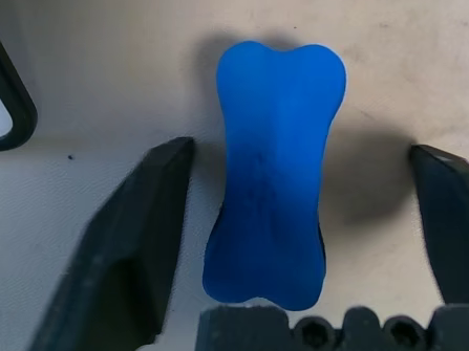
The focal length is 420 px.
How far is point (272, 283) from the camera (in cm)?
11.4
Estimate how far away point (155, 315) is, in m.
0.087
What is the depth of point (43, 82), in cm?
12.4
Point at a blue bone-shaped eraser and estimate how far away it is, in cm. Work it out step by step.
Pixel: (272, 179)
Edges: (257, 296), (284, 50)
Apparent size = sqrt((284 - 257)^2 + (296 - 50)^2) = 247 px
True size ≈ 6.8 cm
Distance from the camera = focal length * true size / apparent size = 420 * 6.8 / 247 = 11.6 cm
